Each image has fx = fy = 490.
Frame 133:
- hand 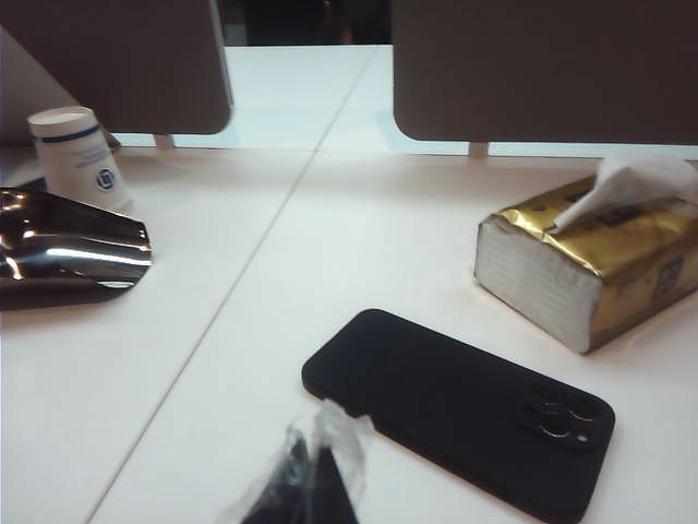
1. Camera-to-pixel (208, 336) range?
around 33.8 centimeters
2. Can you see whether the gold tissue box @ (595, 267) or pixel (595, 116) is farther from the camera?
pixel (595, 116)
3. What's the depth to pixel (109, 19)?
around 53.2 centimeters
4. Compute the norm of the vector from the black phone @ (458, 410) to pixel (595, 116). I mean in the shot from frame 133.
around 41.7 centimeters
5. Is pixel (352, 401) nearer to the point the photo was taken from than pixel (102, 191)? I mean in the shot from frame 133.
yes
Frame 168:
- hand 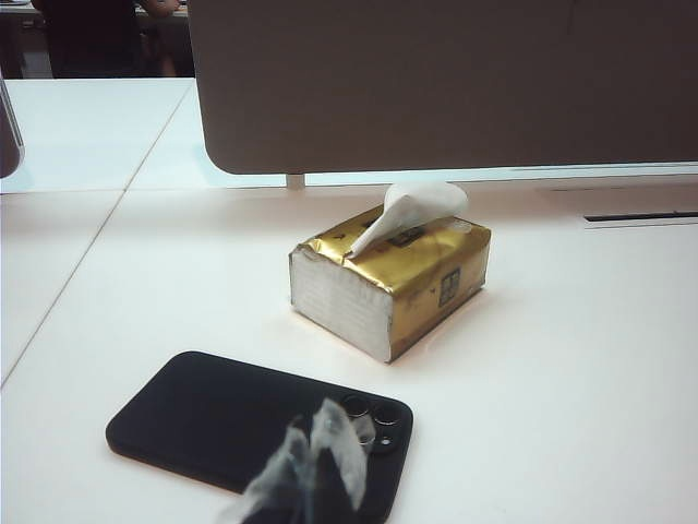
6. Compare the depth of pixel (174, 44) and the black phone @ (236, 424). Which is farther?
pixel (174, 44)
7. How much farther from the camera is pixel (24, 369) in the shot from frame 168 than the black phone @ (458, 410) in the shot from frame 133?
6.3 centimeters
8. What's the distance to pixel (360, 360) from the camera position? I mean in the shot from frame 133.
around 29.7 centimeters
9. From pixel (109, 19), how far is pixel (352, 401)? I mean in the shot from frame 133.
around 50.1 centimeters
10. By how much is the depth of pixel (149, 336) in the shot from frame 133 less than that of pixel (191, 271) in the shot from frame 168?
9.7 centimeters
